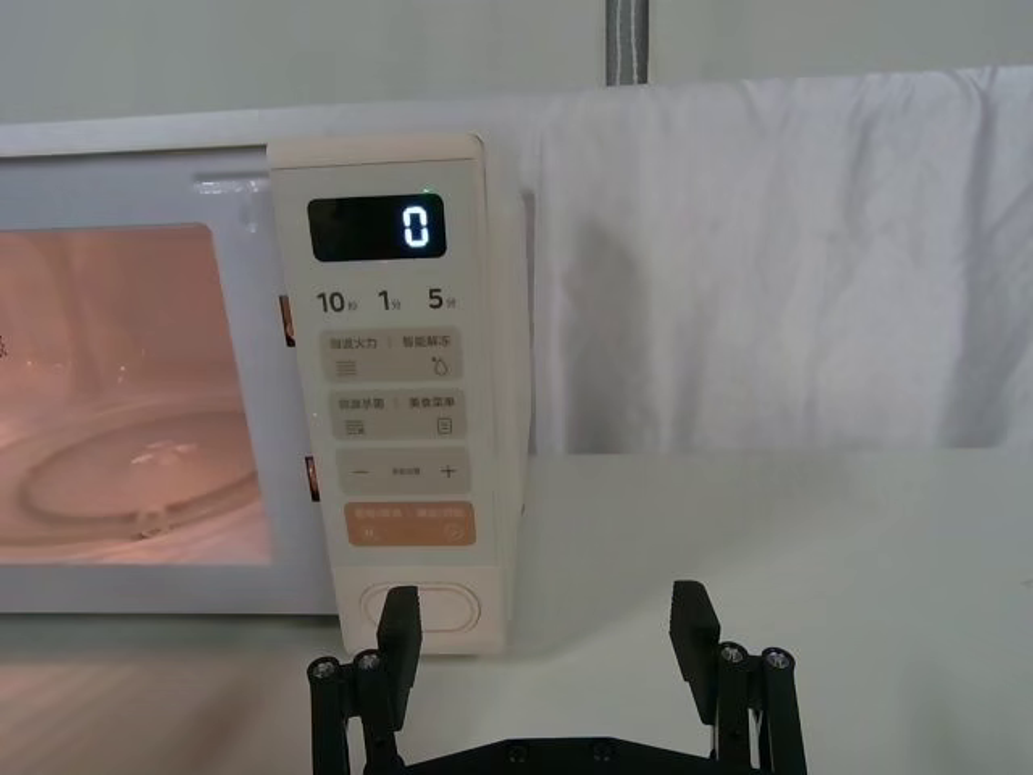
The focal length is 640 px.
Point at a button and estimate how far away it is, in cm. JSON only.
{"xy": [433, 611], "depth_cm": 30.6}
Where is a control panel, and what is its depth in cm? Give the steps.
Position in the image: (405, 389)
Opposite edges: (387, 134), (452, 654)
Span in pixels = √((452 − 387)² + (654 − 134)²) = 524 px
Physical span ≈ 23.9 cm
Distance = focal length × physical span ÷ span in pixels = 640 × 23.9 ÷ 524 = 29.2 cm
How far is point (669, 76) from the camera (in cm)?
70.4
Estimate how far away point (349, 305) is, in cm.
25.6
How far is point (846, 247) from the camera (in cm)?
56.7
